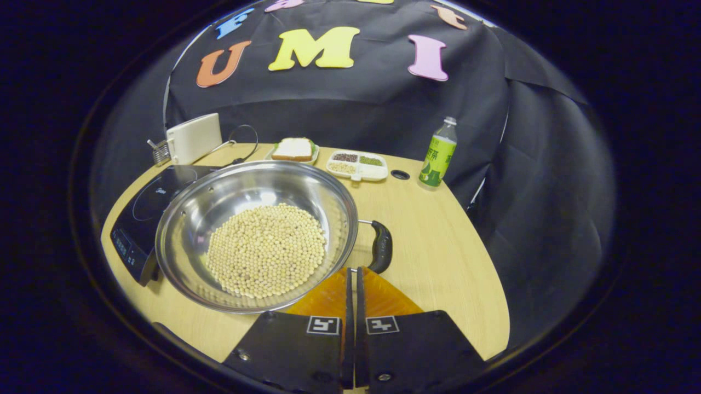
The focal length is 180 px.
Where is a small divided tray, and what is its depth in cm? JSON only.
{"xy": [349, 168], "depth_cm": 43.7}
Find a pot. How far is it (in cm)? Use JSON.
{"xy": [249, 185], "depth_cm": 26.7}
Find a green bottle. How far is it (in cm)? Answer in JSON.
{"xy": [444, 141], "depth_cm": 33.7}
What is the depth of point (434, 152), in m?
0.37
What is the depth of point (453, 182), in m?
0.76
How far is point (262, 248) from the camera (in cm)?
20.4
